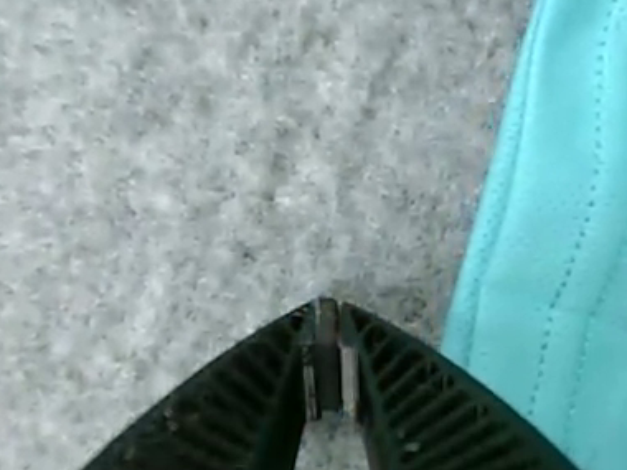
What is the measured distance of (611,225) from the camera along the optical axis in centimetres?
11.6

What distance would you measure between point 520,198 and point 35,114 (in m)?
0.082

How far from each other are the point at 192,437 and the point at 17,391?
52 millimetres

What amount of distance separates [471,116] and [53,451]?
0.300 feet

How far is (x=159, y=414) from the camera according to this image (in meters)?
0.100

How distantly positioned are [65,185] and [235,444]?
0.190ft

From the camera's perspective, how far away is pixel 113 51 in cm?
12.6

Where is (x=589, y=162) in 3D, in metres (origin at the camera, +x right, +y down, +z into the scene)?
(0.044, -0.012, 0.116)

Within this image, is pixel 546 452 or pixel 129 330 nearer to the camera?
pixel 546 452

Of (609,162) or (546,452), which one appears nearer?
(546,452)

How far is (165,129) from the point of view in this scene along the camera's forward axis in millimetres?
127

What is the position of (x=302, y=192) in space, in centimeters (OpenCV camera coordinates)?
(-0.2, -0.7, 12.6)

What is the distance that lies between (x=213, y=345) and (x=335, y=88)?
4.8 cm

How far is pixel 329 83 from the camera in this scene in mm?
123

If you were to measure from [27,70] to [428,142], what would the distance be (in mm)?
68

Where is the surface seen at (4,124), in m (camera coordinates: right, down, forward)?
(-0.052, -0.019, 0.129)

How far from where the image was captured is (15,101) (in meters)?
0.129

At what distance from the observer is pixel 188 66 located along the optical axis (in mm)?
125

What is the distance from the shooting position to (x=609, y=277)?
0.118 meters

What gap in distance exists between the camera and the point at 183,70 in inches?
4.94
